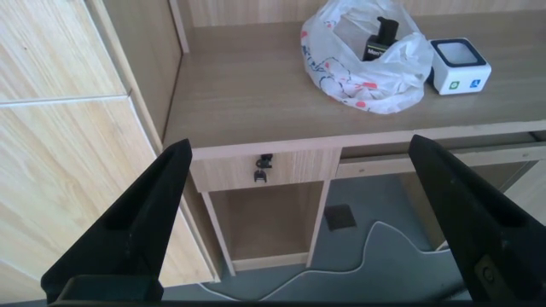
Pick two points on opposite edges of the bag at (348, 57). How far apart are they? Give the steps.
Physical size ≈ 23.9 cm
Endpoints: (304, 57), (432, 57)
Size in the image = 432 - 304 = 128 px
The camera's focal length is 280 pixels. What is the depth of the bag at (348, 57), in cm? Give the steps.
Depth = focal length × physical size / size in the image = 280 × 23.9 / 128 = 52.3 cm
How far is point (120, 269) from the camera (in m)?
0.075
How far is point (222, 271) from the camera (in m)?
1.034
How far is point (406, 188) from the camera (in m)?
1.217
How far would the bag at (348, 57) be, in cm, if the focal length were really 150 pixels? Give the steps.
Depth = focal length × physical size / size in the image = 150 × 23.9 / 128 = 28.0 cm
